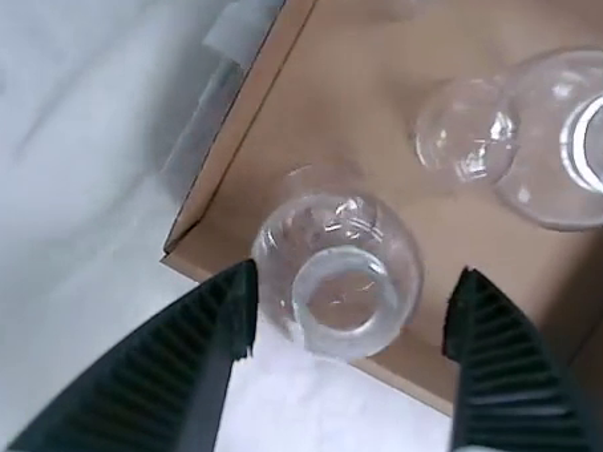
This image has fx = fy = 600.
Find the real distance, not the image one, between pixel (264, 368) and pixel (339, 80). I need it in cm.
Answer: 10.9 cm
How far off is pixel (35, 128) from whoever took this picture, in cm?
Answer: 21.4 cm
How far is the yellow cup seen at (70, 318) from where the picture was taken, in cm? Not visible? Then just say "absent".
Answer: absent
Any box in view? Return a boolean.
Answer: True
